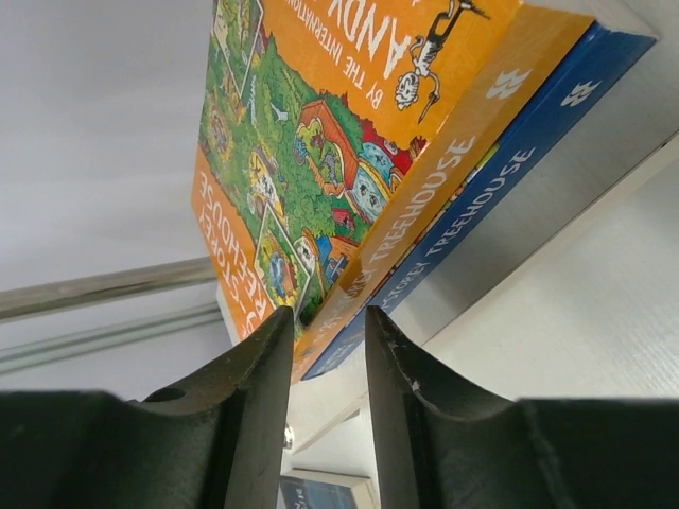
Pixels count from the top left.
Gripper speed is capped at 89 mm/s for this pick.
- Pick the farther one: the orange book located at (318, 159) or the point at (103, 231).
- the point at (103, 231)
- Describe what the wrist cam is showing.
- Two black gripper fingers are at the edge of a stack of Treehouse books, an orange one with a busy illustrated cover and a blue one, against a pale surface.
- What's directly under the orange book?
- a blue book
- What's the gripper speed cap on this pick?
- 89 mm/s
